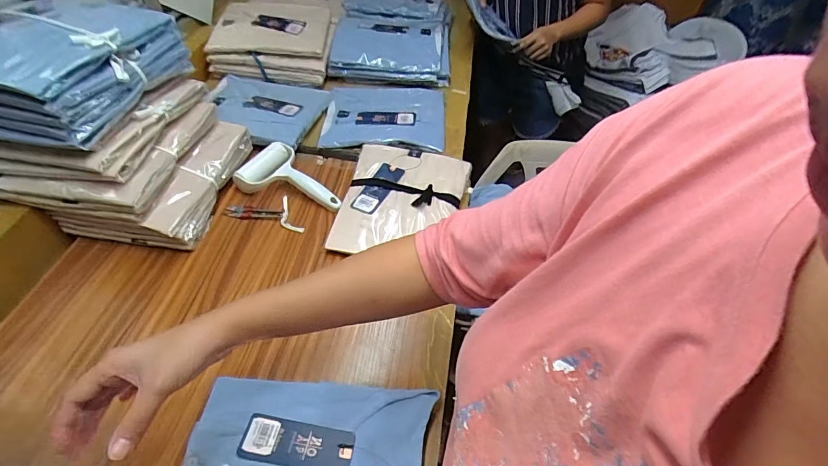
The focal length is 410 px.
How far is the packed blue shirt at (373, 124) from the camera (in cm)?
85.3
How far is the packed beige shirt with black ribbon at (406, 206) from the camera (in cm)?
71.6
